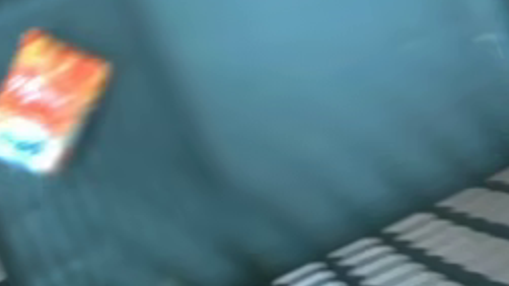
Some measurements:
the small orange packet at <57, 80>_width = 0.053 meters
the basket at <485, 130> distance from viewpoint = 0.426 meters
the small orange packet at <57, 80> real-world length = 0.075 meters
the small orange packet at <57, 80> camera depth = 0.383 meters
